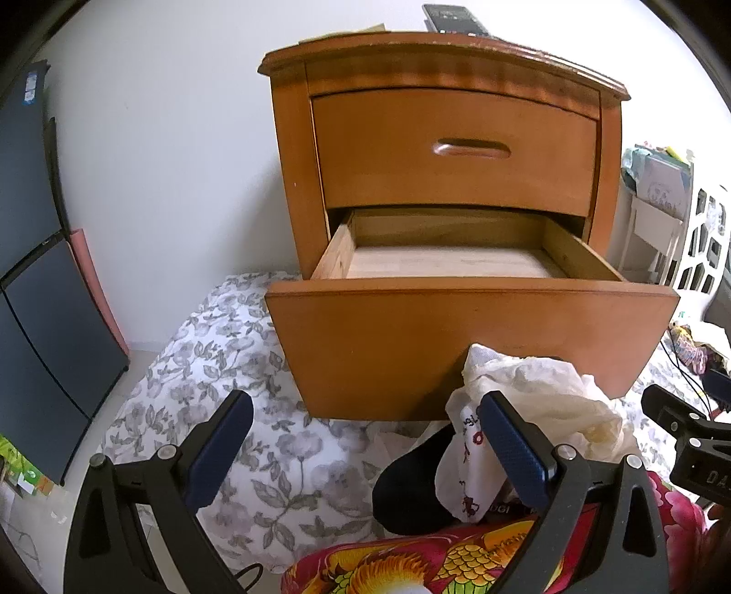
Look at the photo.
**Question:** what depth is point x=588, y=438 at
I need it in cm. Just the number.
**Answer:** 14.3

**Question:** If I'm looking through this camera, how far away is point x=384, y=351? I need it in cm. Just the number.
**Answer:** 20.5

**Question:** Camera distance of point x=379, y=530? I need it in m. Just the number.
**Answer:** 0.260

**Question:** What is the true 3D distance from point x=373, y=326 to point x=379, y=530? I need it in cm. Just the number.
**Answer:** 25.8

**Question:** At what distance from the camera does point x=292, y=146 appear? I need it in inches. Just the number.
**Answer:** 11.4

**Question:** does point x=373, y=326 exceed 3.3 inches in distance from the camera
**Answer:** yes

